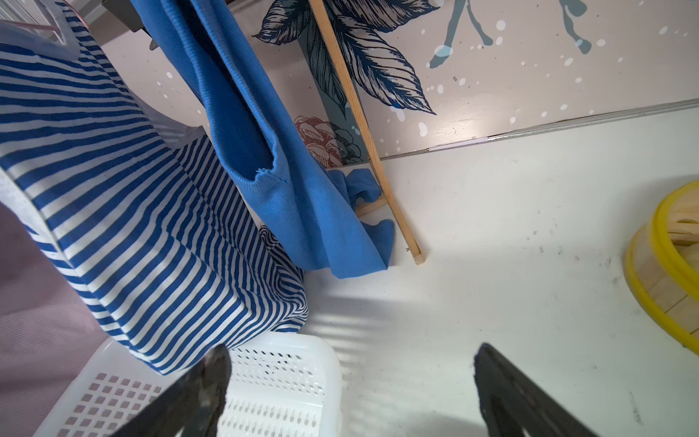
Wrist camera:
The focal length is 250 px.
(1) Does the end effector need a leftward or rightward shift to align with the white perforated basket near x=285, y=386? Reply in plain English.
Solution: Left, judging by the image.
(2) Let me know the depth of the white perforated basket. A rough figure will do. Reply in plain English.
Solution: I'd say 281 mm.
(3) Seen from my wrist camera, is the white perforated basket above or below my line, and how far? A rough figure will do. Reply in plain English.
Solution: Shift 200 mm down to line up.
